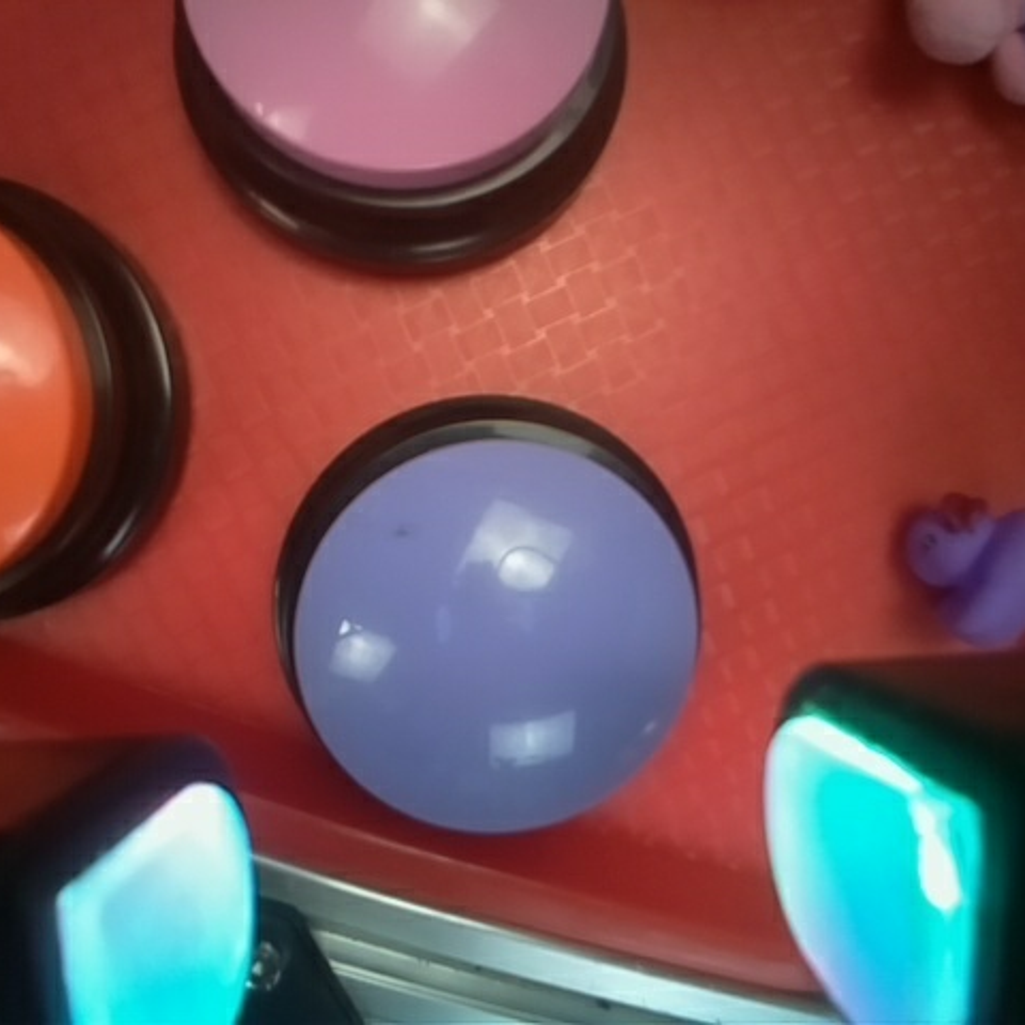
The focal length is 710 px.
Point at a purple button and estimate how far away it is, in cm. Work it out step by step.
Pixel: (387, 95)
Endpoints: (229, 95), (569, 95)
Size in the image = 569 - 229 = 340 px
Physical size ≈ 5.6 cm
Depth = focal length * physical size / size in the image = 710 * 5.6 / 340 = 11.7 cm
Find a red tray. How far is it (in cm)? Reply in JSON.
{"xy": [853, 289], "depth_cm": 15.8}
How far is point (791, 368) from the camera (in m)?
0.157
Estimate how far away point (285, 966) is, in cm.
13.7
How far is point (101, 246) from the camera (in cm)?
12.8
